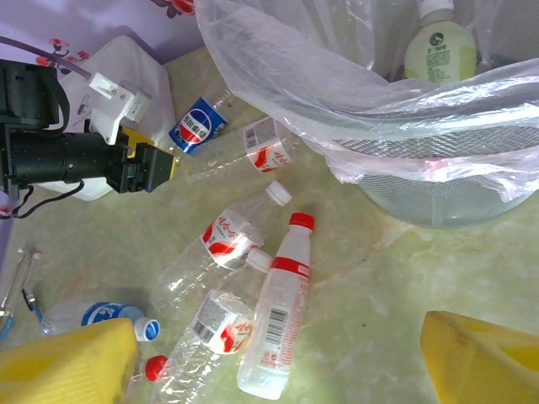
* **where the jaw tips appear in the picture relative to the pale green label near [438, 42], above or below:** below
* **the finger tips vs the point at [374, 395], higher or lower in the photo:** higher
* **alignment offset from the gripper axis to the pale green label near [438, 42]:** right by 152 mm, up by 81 mm
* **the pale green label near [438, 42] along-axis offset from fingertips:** 266 mm
